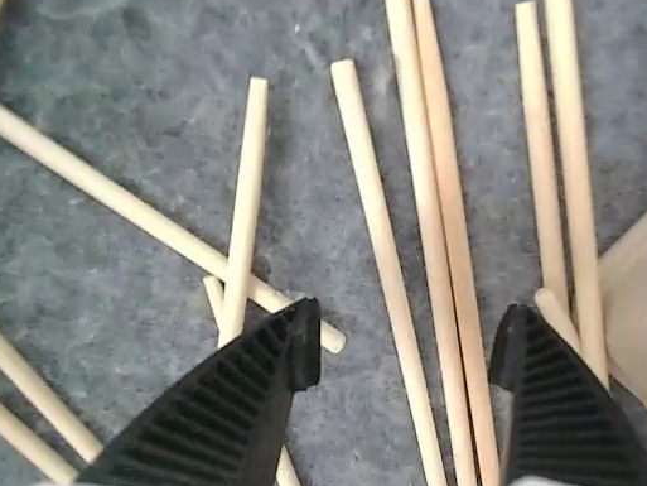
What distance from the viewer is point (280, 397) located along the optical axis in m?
0.11

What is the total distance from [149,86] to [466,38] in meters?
0.07

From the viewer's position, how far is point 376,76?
13.3cm

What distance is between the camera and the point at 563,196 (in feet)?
0.46

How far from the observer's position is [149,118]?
0.455 ft

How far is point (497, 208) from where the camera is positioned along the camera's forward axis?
0.464 ft

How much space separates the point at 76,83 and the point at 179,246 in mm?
45

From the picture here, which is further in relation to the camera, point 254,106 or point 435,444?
point 435,444

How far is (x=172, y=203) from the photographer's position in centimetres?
14.5

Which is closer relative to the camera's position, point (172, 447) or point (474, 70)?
point (172, 447)

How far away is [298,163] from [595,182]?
0.07m

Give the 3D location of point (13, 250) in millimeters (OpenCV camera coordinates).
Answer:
(-78, 2, 150)

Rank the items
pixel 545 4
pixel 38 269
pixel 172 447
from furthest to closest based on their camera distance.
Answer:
pixel 38 269 > pixel 545 4 > pixel 172 447

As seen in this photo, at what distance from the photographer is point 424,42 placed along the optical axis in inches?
5.01

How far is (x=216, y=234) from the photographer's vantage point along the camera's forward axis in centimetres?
14.7

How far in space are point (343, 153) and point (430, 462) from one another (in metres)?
0.09

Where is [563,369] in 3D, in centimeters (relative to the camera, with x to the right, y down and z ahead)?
(4.4, 2.3, 10.2)

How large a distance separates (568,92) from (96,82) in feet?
0.36

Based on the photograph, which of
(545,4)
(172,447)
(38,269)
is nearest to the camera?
(172,447)

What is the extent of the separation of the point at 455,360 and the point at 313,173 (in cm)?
6.2

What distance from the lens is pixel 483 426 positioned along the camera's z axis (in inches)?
6.15

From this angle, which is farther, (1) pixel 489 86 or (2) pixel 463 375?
(2) pixel 463 375

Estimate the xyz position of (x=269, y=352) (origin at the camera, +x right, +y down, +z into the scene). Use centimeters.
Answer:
(-1.1, 2.2, 11.4)
